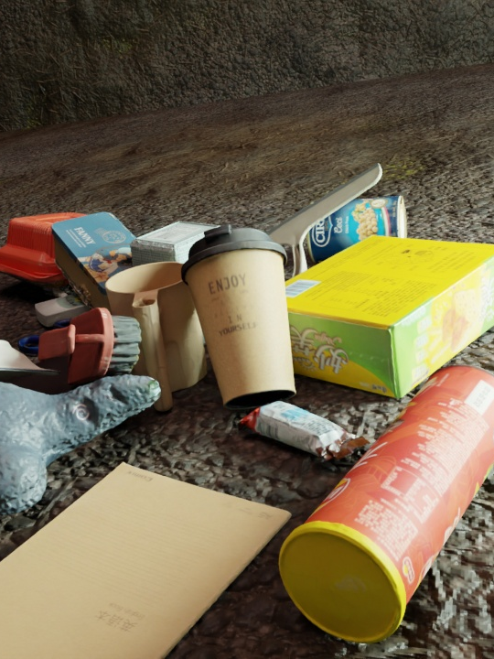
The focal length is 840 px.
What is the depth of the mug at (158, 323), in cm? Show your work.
Edge pixels: (125, 269), (170, 408)
Physical size across the line of sight ~ 13.6 cm
Size in pixels = sqrt((170 - 125)**2 + (408 - 269)**2) = 146 px
Distance from the camera = focal length * physical size / size in pixels = 840 * 13.6 / 146 = 78.2 cm
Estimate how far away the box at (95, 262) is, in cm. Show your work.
Edge pixels: (94, 213), (93, 307)
Physical size across the line of sight ~ 11.3 cm
Size in pixels = sqrt((94 - 93)**2 + (307 - 213)**2) = 94 px
Distance from the camera = focal length * physical size / size in pixels = 840 * 11.3 / 94 = 101.0 cm
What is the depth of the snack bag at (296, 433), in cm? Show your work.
Edge pixels: (254, 409), (360, 448)
Physical size across the line of sight ~ 8.7 cm
Size in pixels = sqrt((360 - 254)**2 + (448 - 409)**2) = 113 px
Distance from the camera = focal length * physical size / size in pixels = 840 * 8.7 / 113 = 64.7 cm
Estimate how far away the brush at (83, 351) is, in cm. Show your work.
Edge pixels: (38, 357), (140, 333)
Physical size across the line of sight ~ 9.2 cm
Size in pixels = sqrt((140 - 38)**2 + (357 - 333)**2) = 105 px
Distance from the camera = focal length * physical size / size in pixels = 840 * 9.2 / 105 = 73.6 cm
